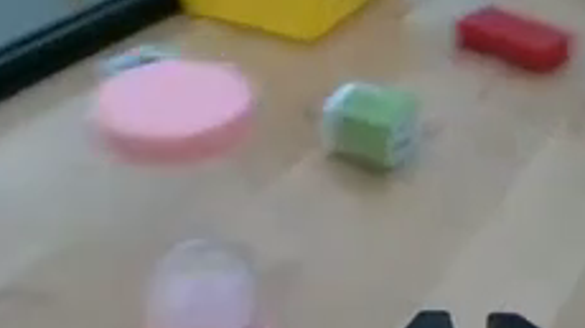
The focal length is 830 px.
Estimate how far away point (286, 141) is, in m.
0.397
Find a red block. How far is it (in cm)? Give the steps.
Pixel: (499, 34)
Edge pixels: (462, 22), (568, 56)
Size in the image = sqrt((568 - 462)^2 + (56 - 22)^2) = 111 px
True size ≈ 6.4 cm
Depth = focal length * true size / size in the image = 830 * 6.4 / 111 = 47.9 cm
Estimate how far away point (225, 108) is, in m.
0.223
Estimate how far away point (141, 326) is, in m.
0.291
